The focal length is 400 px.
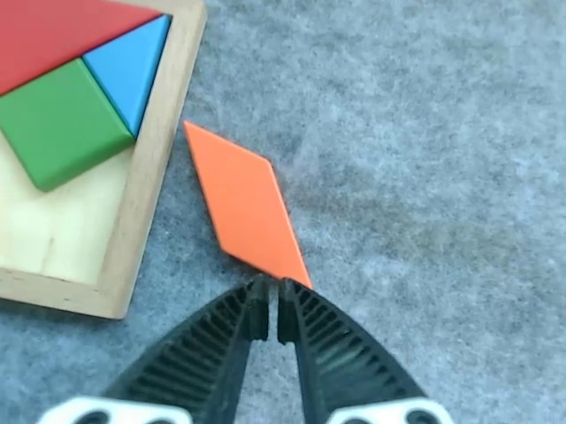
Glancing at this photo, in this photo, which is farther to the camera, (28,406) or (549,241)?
(549,241)

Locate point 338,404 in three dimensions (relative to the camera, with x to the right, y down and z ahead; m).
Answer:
(0.009, 0.037, 0.077)

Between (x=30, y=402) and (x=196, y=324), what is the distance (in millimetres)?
73

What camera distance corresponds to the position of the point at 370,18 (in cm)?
16.7

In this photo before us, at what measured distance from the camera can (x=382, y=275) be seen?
0.146 meters

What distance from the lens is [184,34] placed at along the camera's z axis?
150mm

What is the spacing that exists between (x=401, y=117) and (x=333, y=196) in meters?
0.044

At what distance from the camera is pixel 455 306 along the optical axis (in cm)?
14.6

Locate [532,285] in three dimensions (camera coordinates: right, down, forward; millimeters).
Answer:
(90, 28, 150)

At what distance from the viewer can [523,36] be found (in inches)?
6.81

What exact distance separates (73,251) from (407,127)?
130 millimetres

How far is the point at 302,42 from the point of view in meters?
0.162

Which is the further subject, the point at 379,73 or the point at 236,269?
the point at 379,73

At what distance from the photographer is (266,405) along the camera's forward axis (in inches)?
5.28

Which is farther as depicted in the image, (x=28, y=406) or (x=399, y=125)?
(x=399, y=125)

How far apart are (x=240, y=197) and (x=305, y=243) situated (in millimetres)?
30

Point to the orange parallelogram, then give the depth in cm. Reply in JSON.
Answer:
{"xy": [246, 203], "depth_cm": 13.6}

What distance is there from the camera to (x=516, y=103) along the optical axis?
0.542 ft
